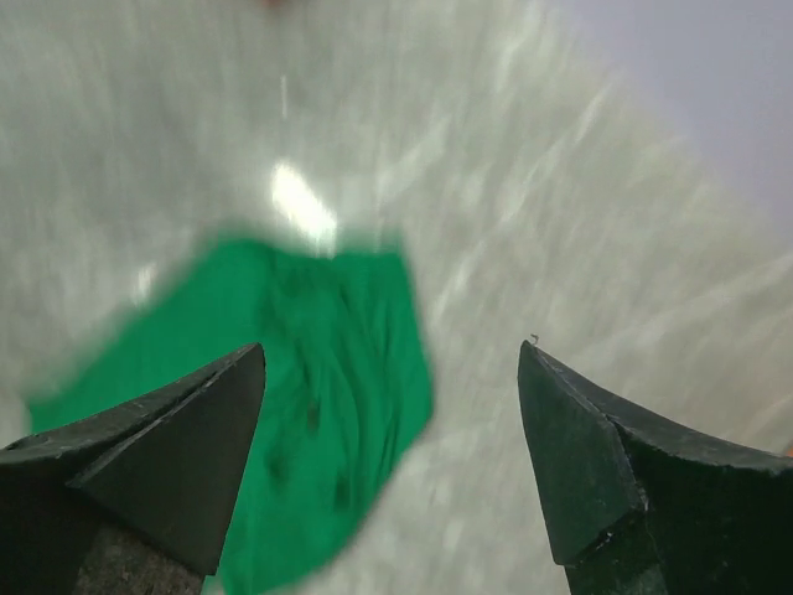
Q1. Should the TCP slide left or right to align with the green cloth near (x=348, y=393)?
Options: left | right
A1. left

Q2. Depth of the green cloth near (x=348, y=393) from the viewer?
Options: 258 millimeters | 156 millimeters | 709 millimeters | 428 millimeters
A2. 428 millimeters

